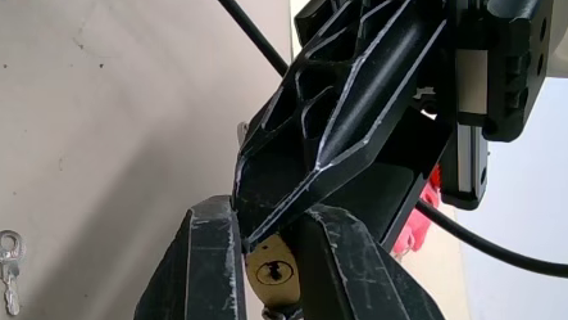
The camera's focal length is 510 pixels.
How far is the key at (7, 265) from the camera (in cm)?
16.2
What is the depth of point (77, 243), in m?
0.184
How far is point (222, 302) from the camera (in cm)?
6.6
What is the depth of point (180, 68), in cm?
25.8
